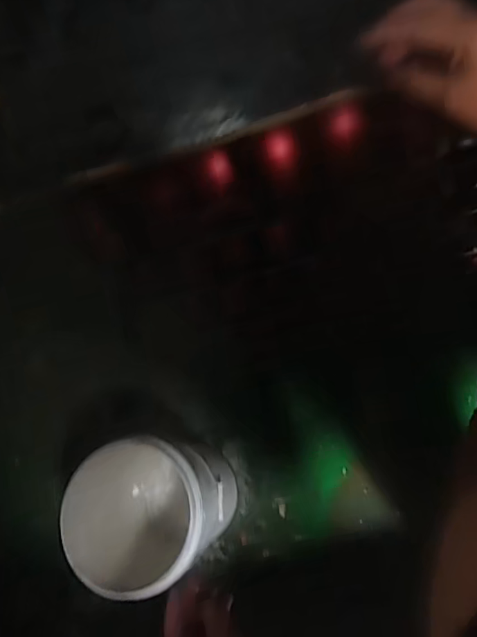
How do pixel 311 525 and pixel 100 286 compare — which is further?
pixel 100 286

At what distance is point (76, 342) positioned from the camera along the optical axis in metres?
1.591

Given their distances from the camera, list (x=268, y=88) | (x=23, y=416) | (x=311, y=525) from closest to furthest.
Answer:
(x=268, y=88) < (x=311, y=525) < (x=23, y=416)

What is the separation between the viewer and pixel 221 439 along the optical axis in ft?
4.568

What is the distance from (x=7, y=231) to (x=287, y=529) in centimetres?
111.4

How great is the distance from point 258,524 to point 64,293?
874mm

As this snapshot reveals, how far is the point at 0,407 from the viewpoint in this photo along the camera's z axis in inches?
58.23

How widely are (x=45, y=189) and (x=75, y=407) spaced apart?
0.676m

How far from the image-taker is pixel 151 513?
1.376 m

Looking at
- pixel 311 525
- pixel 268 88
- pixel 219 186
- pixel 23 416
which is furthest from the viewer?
pixel 23 416

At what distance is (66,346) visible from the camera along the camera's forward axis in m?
1.586

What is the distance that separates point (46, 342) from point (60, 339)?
0.040m

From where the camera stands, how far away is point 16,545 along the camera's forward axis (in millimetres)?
1466

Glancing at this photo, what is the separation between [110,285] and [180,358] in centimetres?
34.9

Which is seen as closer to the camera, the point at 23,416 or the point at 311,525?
the point at 311,525

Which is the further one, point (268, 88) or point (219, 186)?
point (219, 186)

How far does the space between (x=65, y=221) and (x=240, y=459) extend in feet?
2.748

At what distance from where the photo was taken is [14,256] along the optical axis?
1.465 metres

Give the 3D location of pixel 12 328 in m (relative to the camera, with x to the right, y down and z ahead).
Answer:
(-0.648, 0.025, 1.499)

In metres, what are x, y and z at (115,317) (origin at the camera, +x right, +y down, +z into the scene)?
(-0.378, -0.004, 1.582)

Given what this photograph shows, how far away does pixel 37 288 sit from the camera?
1.514 metres

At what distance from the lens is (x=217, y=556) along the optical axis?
1.313 metres

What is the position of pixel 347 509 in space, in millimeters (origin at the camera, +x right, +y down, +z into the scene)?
(280, 486, 1266)
